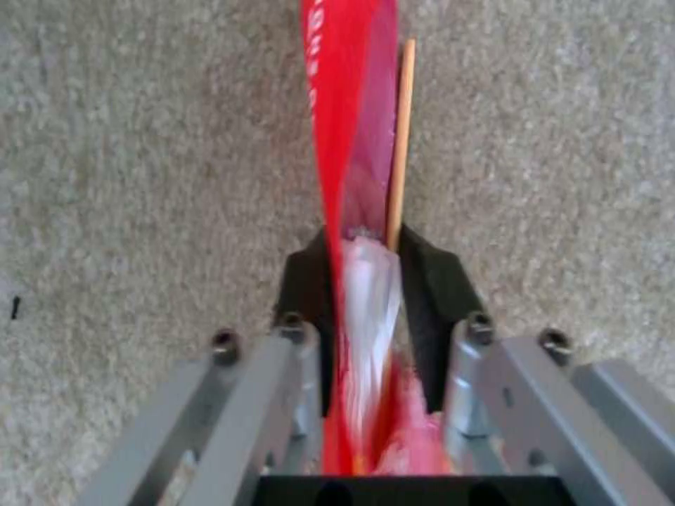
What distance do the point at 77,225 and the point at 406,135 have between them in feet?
0.462

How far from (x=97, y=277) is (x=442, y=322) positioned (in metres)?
0.147

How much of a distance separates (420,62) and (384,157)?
40 mm

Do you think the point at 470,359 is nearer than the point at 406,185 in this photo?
Yes

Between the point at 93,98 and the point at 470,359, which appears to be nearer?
the point at 470,359

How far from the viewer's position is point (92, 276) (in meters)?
0.150

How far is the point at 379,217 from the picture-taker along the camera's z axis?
12.6cm

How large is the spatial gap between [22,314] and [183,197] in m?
0.082

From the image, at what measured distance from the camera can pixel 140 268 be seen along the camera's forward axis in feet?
0.493

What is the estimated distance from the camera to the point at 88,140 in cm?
14.0

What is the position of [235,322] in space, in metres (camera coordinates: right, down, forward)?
(-0.046, 0.024, 0.153)

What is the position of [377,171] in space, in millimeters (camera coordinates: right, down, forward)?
(14, -22, 121)

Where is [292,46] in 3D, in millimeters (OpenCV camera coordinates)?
(-18, -61, 135)

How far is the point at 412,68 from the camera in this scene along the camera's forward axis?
13.7cm

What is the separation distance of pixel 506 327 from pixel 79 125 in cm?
19.8

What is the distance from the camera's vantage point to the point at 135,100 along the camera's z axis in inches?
5.42

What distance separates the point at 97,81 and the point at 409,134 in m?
0.127

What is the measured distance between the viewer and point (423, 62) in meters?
0.139

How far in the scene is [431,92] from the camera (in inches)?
5.56

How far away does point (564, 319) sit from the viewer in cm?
16.3
